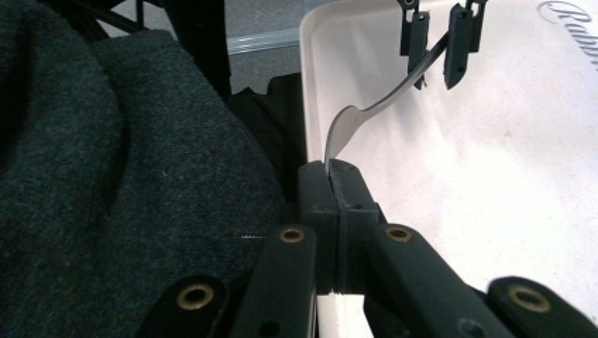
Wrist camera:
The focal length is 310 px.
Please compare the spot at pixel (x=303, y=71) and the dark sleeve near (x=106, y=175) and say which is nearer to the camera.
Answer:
the dark sleeve near (x=106, y=175)
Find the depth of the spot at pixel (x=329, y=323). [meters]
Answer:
0.163 m
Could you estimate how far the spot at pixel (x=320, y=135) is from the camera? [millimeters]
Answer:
224 mm
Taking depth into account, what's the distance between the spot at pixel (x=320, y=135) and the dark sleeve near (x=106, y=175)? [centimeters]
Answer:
14.3 cm
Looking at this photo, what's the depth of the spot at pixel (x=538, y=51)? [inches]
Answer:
9.1 in
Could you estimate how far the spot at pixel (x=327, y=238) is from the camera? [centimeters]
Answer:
8.2 cm
